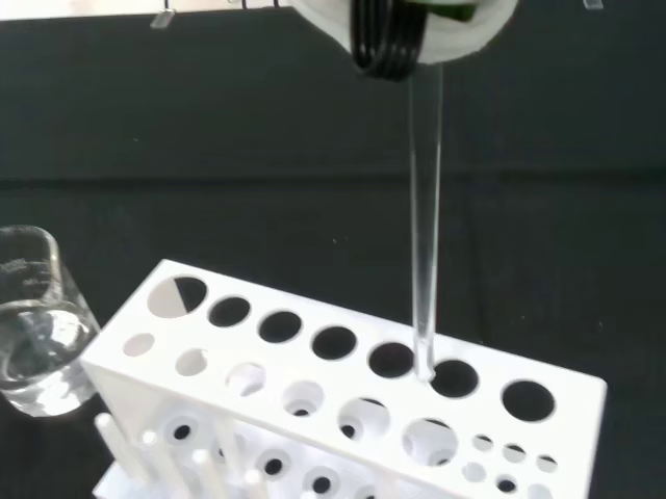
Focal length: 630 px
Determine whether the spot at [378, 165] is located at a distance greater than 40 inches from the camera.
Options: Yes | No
No
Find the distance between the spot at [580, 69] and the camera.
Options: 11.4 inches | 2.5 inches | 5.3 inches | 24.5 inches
24.5 inches
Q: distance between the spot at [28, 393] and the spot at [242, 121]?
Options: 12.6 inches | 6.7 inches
12.6 inches
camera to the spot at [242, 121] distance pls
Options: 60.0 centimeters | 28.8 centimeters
60.0 centimeters
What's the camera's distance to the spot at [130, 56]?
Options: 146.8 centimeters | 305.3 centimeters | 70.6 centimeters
70.6 centimeters
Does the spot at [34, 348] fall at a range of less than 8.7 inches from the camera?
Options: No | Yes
No
